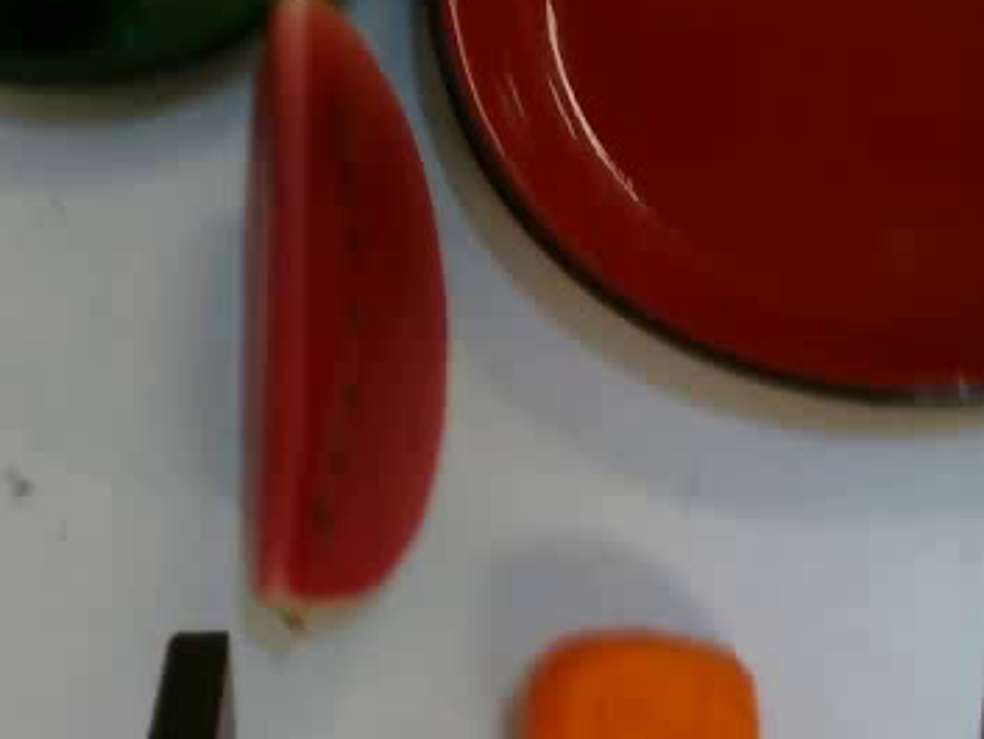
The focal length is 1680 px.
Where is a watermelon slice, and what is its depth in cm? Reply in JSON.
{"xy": [341, 305], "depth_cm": 39.9}
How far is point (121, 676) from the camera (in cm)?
46.1
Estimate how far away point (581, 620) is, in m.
0.44
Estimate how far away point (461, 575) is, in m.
0.45
